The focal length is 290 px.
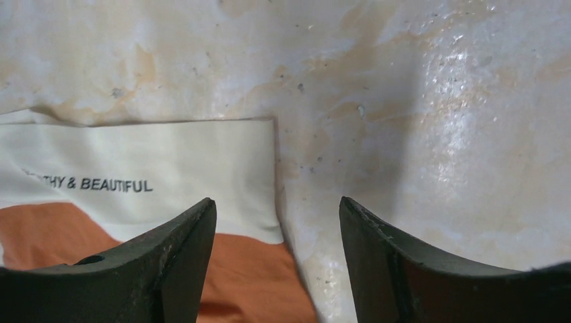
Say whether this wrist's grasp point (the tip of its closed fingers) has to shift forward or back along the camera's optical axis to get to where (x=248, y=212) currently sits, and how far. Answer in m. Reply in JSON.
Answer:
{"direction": "forward", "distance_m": 0.027}

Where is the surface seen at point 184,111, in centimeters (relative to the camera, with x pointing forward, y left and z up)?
(16.2, 5.6, 2.9)

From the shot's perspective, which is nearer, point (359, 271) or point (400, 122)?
point (359, 271)

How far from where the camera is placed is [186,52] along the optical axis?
14.9 centimetres

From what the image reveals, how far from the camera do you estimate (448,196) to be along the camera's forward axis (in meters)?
0.139

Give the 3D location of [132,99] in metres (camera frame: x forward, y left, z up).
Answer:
(0.169, 0.089, 0.037)

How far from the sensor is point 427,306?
61mm

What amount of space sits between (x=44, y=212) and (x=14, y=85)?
0.106 m

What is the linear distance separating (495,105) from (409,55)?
0.136 ft

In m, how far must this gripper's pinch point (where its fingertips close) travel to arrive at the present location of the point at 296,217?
0.024

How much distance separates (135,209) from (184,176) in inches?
2.18

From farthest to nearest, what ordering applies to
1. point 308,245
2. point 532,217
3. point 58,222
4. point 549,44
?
point 58,222 → point 308,245 → point 532,217 → point 549,44

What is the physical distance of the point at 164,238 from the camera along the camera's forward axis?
9.0 centimetres

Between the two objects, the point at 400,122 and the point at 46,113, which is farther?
the point at 46,113

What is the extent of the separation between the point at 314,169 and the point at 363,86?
0.159ft

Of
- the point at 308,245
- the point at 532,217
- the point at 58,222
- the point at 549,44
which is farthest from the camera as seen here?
the point at 58,222

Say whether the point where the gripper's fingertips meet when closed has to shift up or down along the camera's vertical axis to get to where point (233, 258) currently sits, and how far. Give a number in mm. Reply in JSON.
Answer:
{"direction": "down", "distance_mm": 43}

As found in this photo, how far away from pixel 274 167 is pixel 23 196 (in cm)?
22.8

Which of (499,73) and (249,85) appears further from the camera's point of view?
(249,85)

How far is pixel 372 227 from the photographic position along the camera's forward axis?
104 millimetres

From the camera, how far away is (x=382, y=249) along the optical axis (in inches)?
3.44

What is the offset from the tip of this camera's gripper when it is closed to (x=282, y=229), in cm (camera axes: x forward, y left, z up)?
(2.5, -0.2, -1.9)

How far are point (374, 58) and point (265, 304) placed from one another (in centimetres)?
17.2

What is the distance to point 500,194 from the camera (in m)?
0.132

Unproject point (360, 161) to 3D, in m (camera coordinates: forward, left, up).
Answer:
(0.145, -0.037, 0.001)

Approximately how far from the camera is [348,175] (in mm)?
150

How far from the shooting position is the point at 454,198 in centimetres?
13.9
